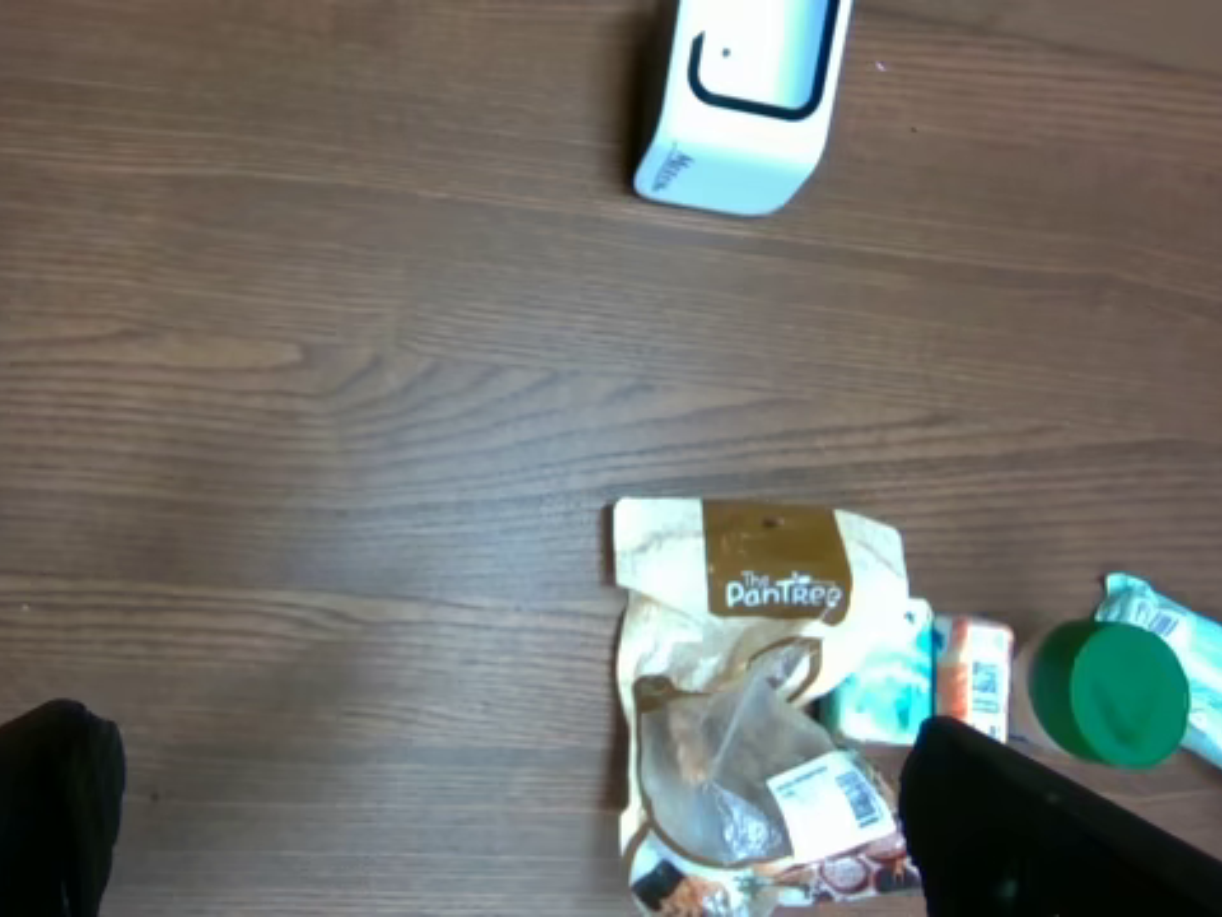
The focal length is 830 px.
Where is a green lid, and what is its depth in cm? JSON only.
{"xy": [1106, 673], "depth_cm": 37.9}
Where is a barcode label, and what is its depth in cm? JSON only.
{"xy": [859, 793], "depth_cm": 37.4}
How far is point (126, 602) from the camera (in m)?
0.388
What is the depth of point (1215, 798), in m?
0.476
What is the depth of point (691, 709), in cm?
39.9
